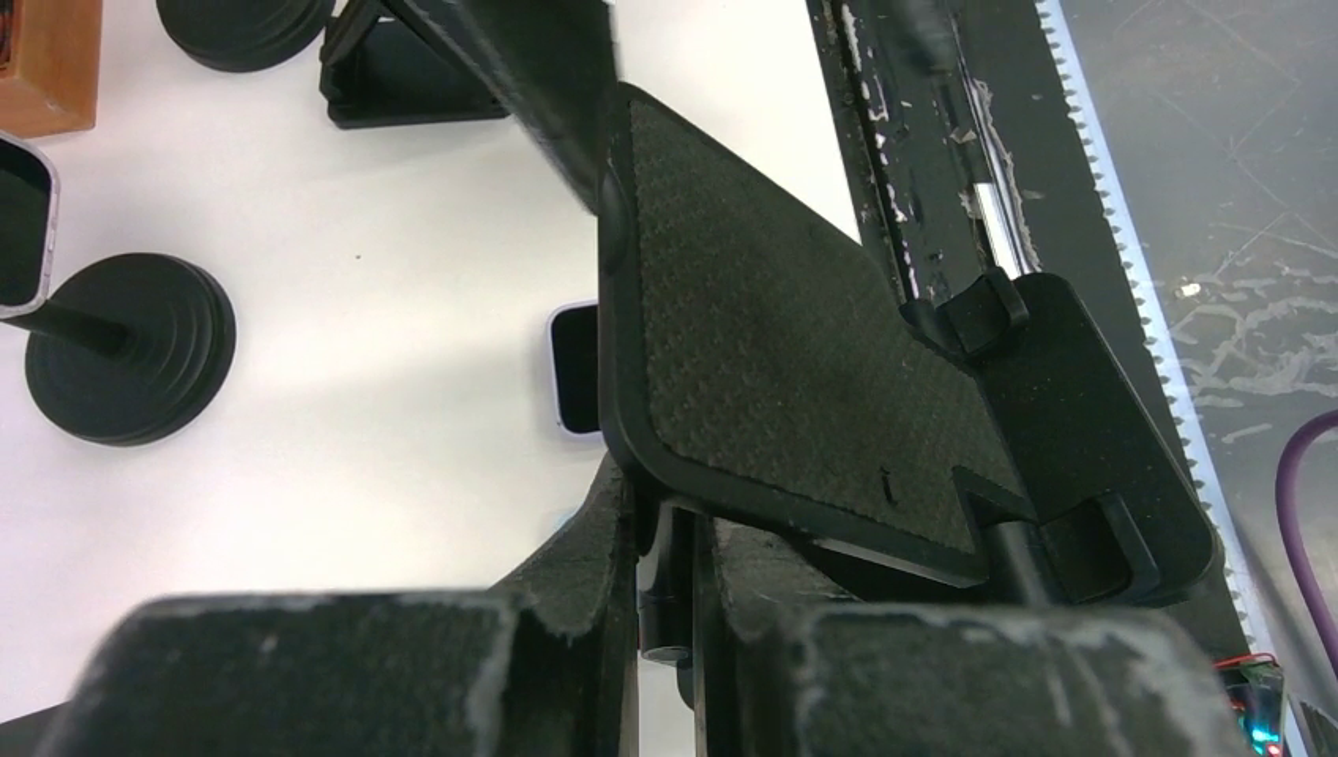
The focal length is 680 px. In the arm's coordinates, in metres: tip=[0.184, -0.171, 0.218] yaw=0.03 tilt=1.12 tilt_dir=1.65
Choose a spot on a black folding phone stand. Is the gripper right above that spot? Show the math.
Black folding phone stand: pixel (131, 327)
Going straight down, the gripper lands at: (670, 465)
Gap right in the picture ≈ -0.322 m
Gap up in the picture ≈ 0.103 m
Picture right, in the arm's axes = (cos(yaw), sin(yaw)) = (cos(0.03), sin(0.03)) = (1.000, 0.030)
Picture up, in the arm's axes = (-sin(yaw), cos(yaw)) = (-0.030, 1.000)
Move = gap right × picture right + gap up × picture up = -0.322 × (1.000, 0.030) + 0.103 × (-0.030, 1.000) = (-0.325, 0.093) m
New position = tip + move = (0.184, -0.171) + (-0.325, 0.093) = (-0.141, -0.078) m
Distance to move = √((-0.325)² + 0.093²) = 0.338 m
Lined up (within 0.02 m)? 0.338 ≥ 0.02, so no
